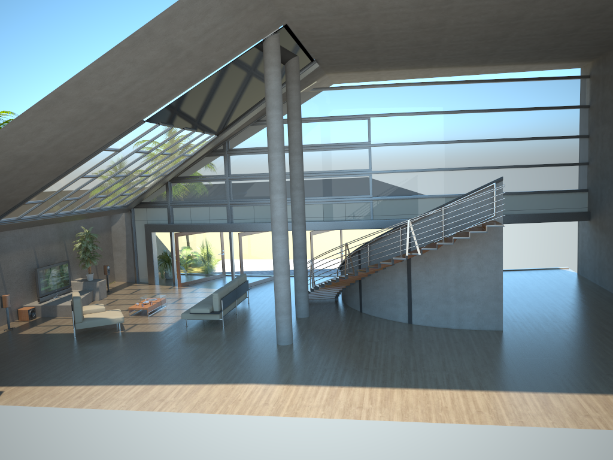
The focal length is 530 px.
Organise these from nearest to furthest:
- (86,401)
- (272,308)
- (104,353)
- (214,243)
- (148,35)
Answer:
(148,35) → (86,401) → (104,353) → (272,308) → (214,243)

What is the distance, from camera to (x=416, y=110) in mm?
17508

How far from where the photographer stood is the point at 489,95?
687 inches

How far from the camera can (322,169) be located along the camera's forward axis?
18.0m

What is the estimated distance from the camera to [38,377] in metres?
10.7

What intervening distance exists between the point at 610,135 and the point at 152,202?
1540 cm

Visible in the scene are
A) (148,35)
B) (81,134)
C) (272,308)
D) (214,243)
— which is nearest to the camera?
(148,35)

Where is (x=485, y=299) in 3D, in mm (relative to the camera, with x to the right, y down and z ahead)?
(4242, 1641, 12602)

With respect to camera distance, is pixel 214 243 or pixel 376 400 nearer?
pixel 376 400

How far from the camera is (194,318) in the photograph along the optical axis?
45.7 feet

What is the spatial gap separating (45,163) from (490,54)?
12184mm

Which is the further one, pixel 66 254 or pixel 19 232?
pixel 66 254

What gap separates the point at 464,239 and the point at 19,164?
9821 millimetres

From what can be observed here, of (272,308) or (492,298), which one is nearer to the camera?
(492,298)

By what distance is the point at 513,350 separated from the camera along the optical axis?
11210mm

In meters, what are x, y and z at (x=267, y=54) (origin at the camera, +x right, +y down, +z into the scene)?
(-0.85, -3.80, 11.52)

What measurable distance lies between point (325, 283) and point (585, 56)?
35.1 feet

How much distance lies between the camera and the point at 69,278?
1724 cm

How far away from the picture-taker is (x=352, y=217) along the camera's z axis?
1799 cm

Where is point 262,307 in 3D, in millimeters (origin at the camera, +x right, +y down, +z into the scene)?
(-1306, 2301, 15756)

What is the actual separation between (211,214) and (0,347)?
806cm

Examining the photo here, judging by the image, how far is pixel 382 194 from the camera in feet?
58.5

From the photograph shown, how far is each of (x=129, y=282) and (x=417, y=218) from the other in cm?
1302
